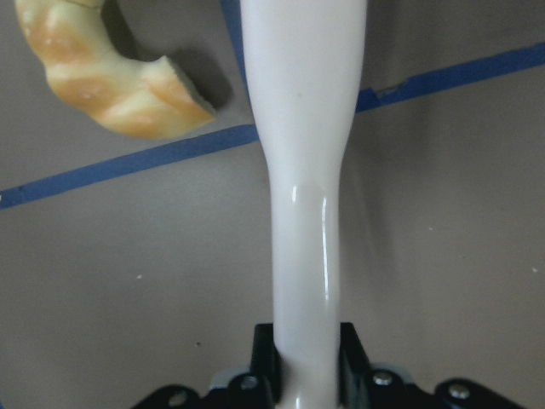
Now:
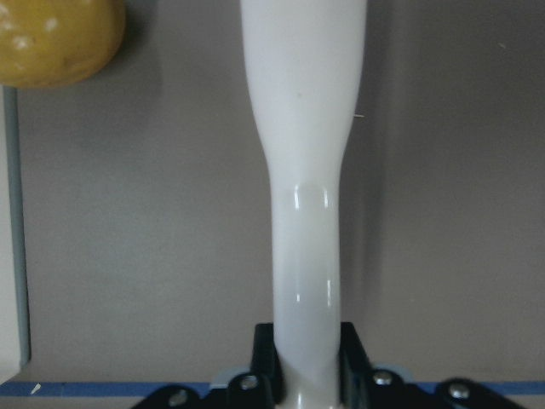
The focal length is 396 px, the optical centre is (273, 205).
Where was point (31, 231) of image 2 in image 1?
out of view
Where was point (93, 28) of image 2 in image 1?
out of view
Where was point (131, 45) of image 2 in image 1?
out of view
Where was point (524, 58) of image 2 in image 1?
out of view
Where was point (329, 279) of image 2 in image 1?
moved
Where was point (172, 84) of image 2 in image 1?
out of view
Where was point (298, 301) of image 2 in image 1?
moved
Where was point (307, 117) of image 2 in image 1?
moved
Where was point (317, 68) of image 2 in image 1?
moved
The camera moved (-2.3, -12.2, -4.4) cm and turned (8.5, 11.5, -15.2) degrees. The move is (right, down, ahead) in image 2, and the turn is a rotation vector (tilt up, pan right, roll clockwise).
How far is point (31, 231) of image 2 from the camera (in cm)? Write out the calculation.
Same point in image 1: out of view, so can't triangulate
Depth by eye ≈ 21.5 cm
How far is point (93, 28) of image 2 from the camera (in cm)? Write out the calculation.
Same point in image 1: out of view, so can't triangulate
Depth by eye ≈ 16.0 cm
